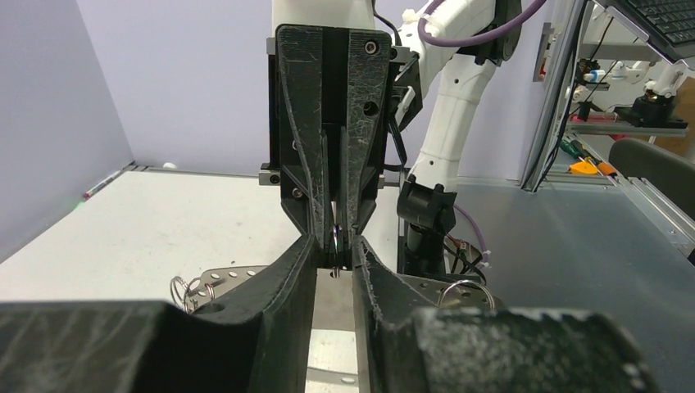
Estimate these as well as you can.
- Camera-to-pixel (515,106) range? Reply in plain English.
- In this image, the depth of pixel (515,106) is roughly 76.4 cm.
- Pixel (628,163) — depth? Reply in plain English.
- Along the camera's viewing axis, pixel (628,163) is 103.2 cm out.
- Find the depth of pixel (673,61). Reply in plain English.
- The scene depth at pixel (673,61) is 50.3 cm.
